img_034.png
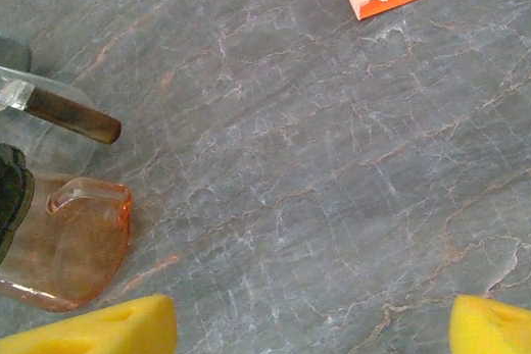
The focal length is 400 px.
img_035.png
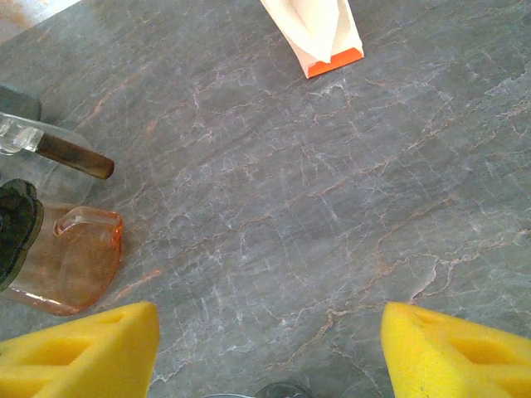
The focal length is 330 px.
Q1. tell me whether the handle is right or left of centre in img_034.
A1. Left.

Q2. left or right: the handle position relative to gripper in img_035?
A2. Left.

